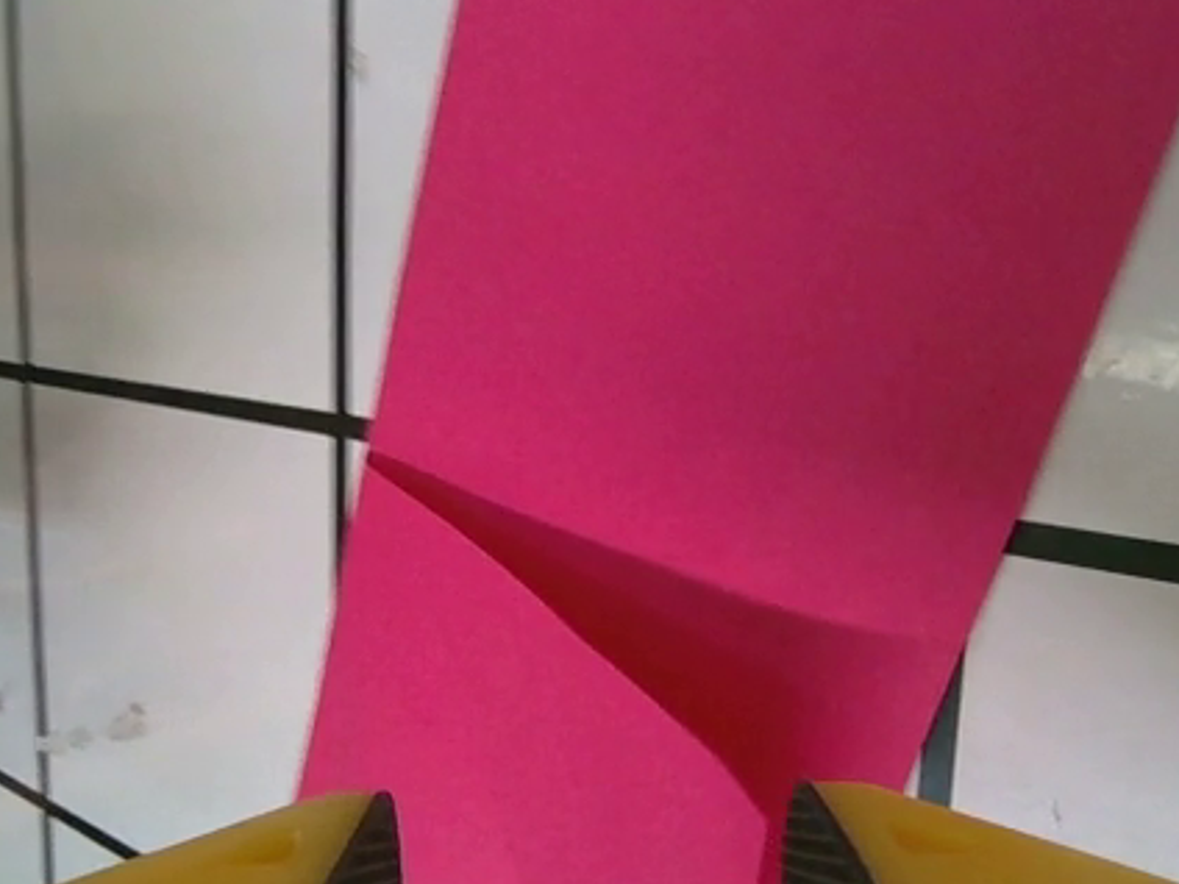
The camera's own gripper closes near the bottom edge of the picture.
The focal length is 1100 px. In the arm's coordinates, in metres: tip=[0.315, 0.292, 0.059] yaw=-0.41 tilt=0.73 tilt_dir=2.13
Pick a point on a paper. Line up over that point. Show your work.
Paper: pixel (813, 95)
Where the gripper would land: (836, 694)
Error right in the picture ~ -0.002 m
Error up in the picture ~ 0.071 m
Picture right, in the arm's axes = (cos(yaw), sin(yaw)) = (cos(-0.41), sin(-0.41)) = (0.917, -0.399)
Picture up, in the arm's axes = (-sin(yaw), cos(yaw)) = (0.399, 0.917)
Move = error right * picture right + error up * picture up = -0.002 * (0.917, -0.399) + 0.071 * (0.399, 0.917) = (0.026, 0.066) m
New position = tip + move = (0.315, 0.292) + (0.026, 0.066) = (0.341, 0.358) m
Length of the move = sqrt(0.026**2 + 0.066**2) = 0.071 m
Already lined up (within 0.02 m)? 0.071 >= 0.02, so no
